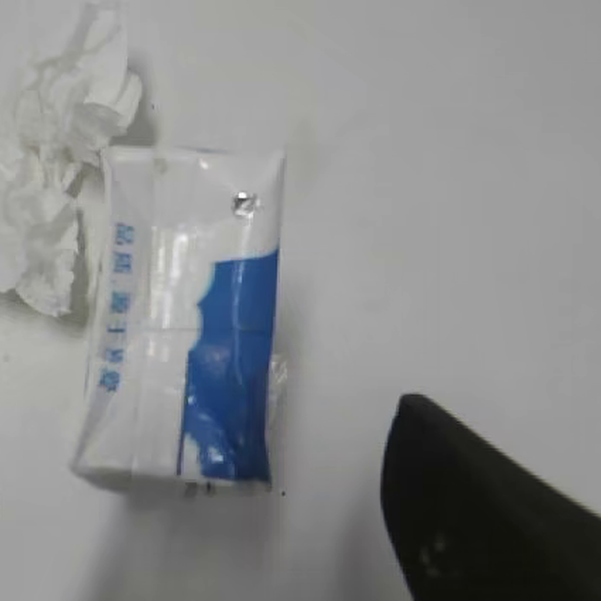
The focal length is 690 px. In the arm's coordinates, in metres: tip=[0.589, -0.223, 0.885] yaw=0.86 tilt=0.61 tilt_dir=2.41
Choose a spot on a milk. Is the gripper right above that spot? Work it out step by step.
Milk: at (181, 340)
Spot straight below the gripper: (193, 459)
Gap right in the picture ≈ -0.002 m
Gap up in the picture ≈ 0.019 m
Picture right, in the arm's axes = (cos(yaw), sin(yaw)) = (cos(0.86), sin(0.86)) = (0.652, 0.758)
Picture up, in the arm's axes = (-sin(yaw), cos(yaw)) = (-0.758, 0.652)
Move = gap right × picture right + gap up × picture up = -0.002 × (0.652, 0.758) + 0.019 × (-0.758, 0.652) = (-0.016, 0.011) m
Goal = tip + move = (0.589, -0.223) + (-0.016, 0.011) = (0.573, -0.212) m
Length of the move = √((-0.016)² + 0.011²) = 0.019 m
Lined up (within 0.02 m)? 0.019 < 0.02, so yes
